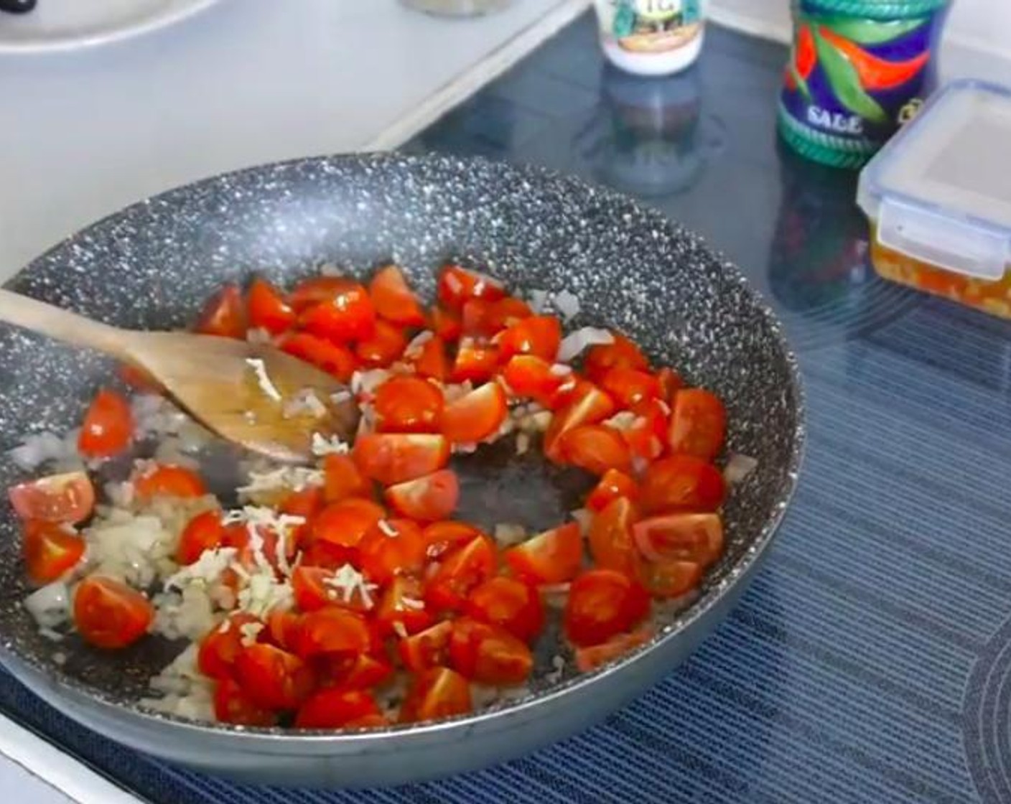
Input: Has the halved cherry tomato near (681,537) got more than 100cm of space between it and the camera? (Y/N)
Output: N
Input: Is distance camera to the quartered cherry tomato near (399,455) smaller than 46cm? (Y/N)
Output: N
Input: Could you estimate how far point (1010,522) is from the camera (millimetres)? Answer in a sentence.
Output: The camera is separated from point (1010,522) by 823mm.
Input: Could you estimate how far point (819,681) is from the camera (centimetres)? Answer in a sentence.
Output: Looking through the camera, point (819,681) is about 77.8cm away.
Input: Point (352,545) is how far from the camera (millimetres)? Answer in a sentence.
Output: Looking through the camera, point (352,545) is about 803mm away.
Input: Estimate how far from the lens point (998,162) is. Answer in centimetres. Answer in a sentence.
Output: The estimated depth of point (998,162) from the camera is 92.0cm.
